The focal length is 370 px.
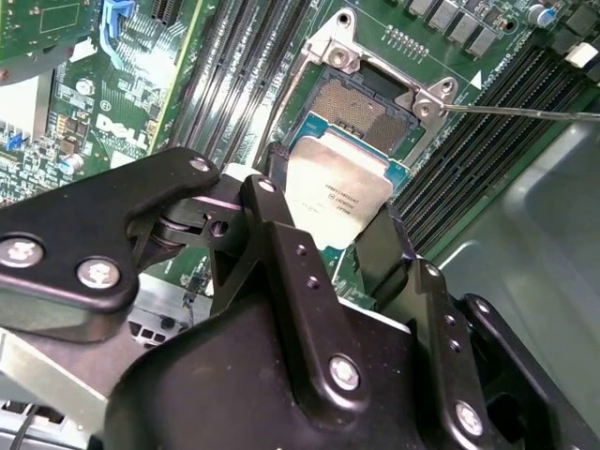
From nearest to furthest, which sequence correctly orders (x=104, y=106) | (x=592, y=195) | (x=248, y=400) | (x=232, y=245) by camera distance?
(x=248, y=400), (x=232, y=245), (x=592, y=195), (x=104, y=106)

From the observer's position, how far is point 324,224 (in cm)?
15.4

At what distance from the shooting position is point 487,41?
15.2 centimetres

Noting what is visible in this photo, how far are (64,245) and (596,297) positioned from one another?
17.2 centimetres

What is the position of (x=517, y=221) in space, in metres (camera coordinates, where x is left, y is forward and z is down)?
(-0.111, 0.187, -0.001)

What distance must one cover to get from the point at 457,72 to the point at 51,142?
205mm

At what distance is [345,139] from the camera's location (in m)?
0.143

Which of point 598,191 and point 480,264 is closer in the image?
point 598,191

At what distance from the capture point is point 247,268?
0.093 m

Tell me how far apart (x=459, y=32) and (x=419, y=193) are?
8.1 cm

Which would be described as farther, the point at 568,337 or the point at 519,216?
the point at 519,216

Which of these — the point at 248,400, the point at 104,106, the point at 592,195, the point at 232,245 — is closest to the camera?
the point at 248,400

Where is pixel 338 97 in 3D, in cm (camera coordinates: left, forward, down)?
(-1.8, 17.1, -5.8)

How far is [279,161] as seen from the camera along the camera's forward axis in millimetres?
134

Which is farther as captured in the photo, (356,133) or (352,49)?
(356,133)

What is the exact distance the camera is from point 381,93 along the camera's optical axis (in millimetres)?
171

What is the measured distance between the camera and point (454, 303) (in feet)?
0.388

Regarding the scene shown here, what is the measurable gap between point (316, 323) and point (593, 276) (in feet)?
0.442

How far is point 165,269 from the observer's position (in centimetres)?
24.4

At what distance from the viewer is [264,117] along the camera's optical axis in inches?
7.06

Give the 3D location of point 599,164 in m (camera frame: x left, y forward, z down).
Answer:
(-0.133, 0.162, -0.026)

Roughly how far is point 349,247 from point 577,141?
12.7 centimetres

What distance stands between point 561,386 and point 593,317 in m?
0.029
